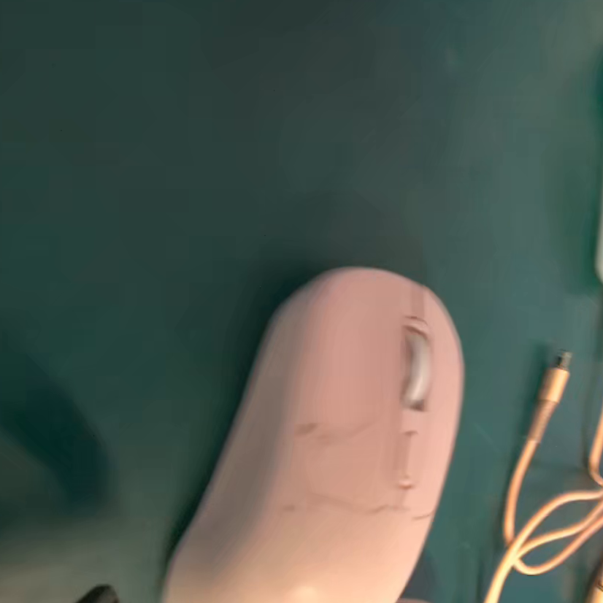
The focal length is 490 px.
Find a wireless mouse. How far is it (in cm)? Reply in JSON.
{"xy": [300, 545], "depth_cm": 10.1}
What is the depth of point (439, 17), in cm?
13.9
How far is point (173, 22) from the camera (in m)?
0.099
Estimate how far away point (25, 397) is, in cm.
9.8
